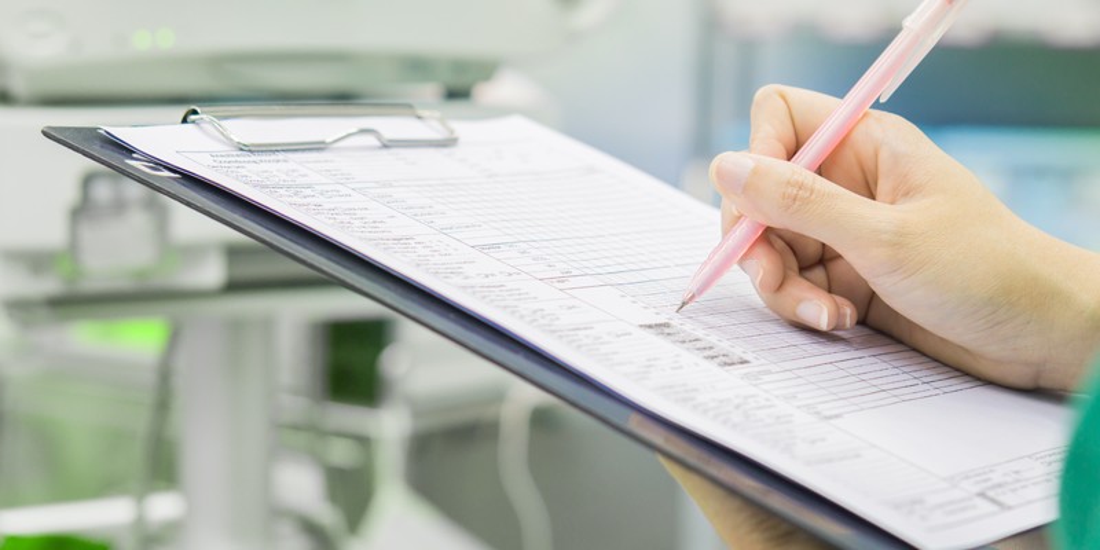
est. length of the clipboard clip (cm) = 10.7
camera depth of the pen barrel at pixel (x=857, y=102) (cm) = 60.1
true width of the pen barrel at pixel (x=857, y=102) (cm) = 0.9
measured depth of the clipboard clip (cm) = 66.6
